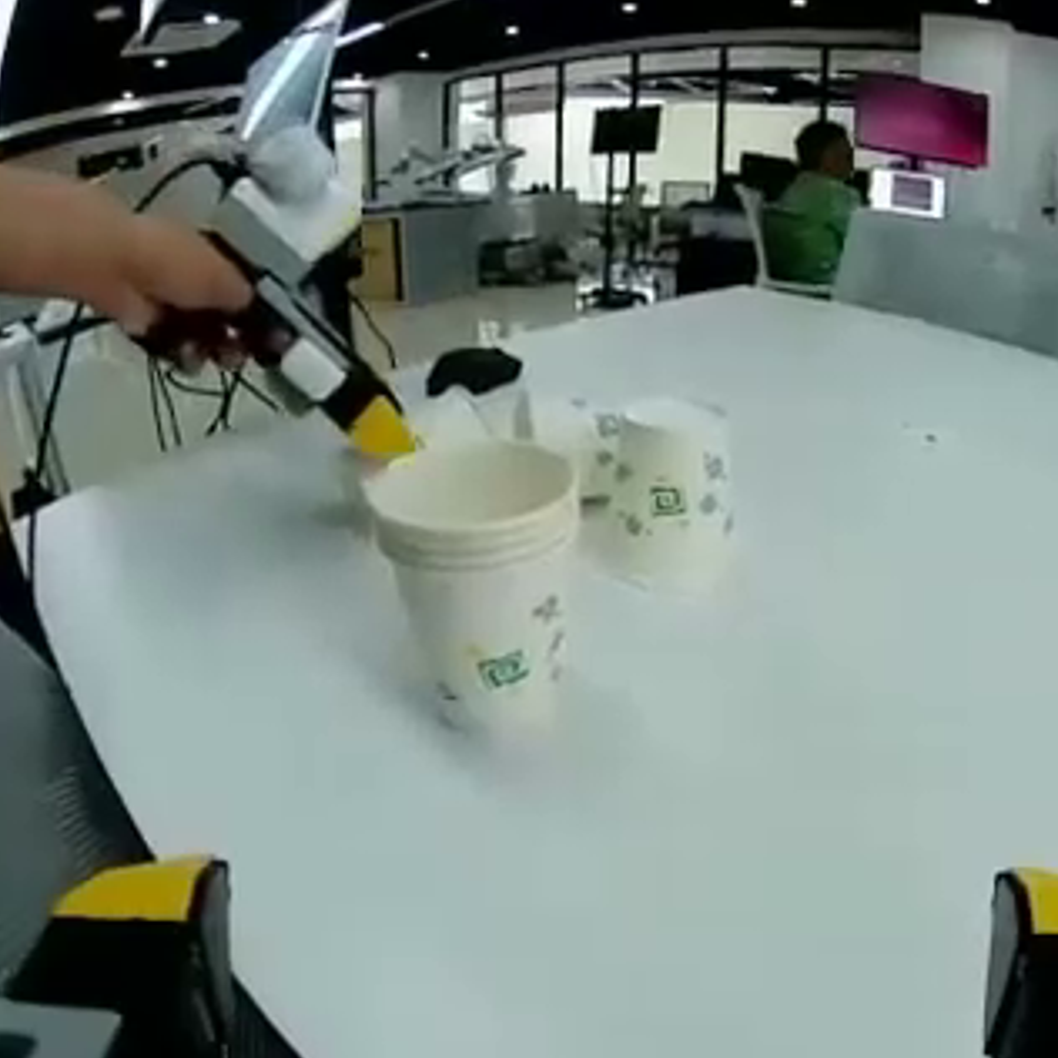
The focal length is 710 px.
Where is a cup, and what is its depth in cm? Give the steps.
Pixel: (510, 493)
Endpoints: (472, 443), (472, 728)
Span in the image = 728 - 443 = 285 px
Actual span: about 10.9 cm
Depth = focal length * actual span / span in the image = 710 * 10.9 / 285 = 27.2 cm
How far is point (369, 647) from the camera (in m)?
0.315
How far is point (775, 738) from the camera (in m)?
0.268
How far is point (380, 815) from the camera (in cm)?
23.0
